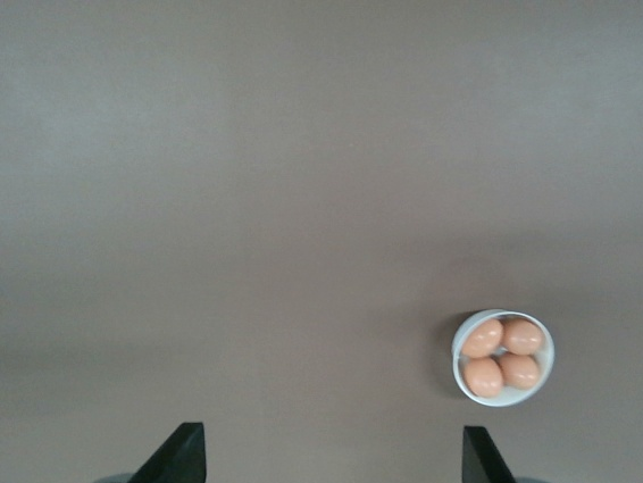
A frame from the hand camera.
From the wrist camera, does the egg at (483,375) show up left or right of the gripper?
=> right
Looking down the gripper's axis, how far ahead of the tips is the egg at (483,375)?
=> 33.2cm
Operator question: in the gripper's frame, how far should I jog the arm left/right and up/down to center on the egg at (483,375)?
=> right: 14.9cm / down: 9.6cm
